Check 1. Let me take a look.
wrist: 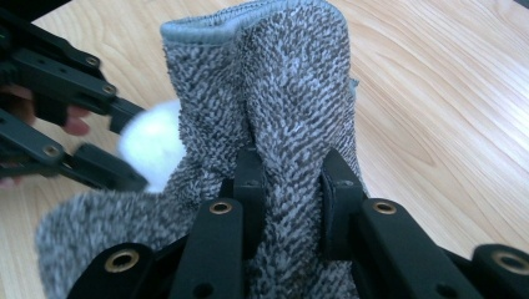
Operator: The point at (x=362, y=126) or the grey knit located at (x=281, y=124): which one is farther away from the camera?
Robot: the point at (x=362, y=126)
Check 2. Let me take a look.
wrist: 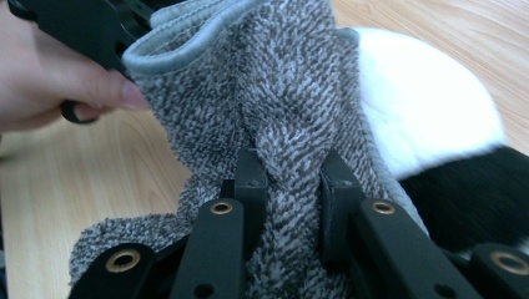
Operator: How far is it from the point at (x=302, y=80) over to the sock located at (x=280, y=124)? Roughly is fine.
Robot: approximately 14 millimeters
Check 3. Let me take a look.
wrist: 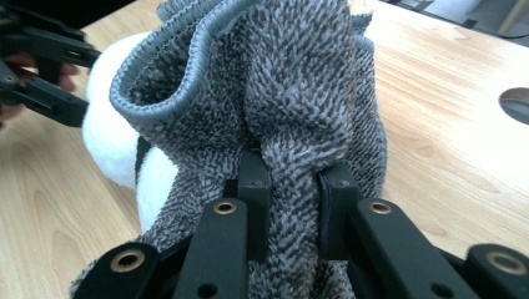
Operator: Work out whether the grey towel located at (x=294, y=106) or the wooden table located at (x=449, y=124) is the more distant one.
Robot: the wooden table
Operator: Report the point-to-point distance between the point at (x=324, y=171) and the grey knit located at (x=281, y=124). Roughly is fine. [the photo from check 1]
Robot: approximately 19 millimeters
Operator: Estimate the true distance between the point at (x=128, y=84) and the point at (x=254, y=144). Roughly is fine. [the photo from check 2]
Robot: approximately 80 millimeters
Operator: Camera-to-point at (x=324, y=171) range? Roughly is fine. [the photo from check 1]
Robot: approximately 82 millimeters
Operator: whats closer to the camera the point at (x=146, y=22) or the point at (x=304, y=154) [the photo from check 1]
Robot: the point at (x=304, y=154)
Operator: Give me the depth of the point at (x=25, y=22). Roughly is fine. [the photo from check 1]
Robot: approximately 148 millimeters
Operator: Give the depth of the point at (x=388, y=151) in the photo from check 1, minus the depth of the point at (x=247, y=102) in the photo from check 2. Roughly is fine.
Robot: 139 millimeters
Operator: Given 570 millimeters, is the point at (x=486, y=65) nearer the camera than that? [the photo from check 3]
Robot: yes
